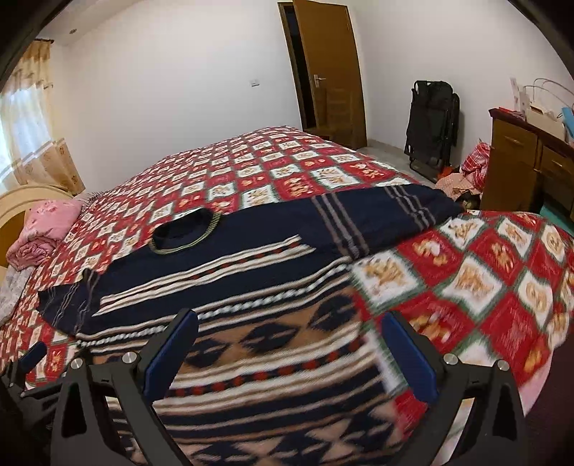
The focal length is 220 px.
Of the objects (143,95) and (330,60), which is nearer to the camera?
(143,95)

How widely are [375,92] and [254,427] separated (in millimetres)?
2934

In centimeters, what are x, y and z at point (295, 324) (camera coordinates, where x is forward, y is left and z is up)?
(23.8, -0.7, -8.7)

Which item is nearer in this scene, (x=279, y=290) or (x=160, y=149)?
(x=279, y=290)

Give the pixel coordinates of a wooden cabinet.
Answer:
(527, 161)

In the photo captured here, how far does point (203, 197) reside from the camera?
0.575 metres

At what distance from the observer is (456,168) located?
1.318 m

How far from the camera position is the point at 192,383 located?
7.75 inches

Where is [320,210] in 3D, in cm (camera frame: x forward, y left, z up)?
(39.0, -5.6, 6.4)

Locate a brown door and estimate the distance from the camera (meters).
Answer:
[330, 72], 1.794 meters

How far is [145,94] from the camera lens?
144.7 centimetres

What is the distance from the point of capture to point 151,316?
266 millimetres

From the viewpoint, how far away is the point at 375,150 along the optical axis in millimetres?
2420

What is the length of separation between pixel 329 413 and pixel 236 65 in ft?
8.502

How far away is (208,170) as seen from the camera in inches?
31.54

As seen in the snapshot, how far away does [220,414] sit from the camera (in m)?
0.173

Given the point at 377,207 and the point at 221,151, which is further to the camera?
the point at 221,151

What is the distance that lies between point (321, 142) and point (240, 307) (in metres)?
0.776

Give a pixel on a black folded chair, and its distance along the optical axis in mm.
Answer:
(430, 121), 1375 mm

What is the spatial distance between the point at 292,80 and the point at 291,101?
10.39 inches
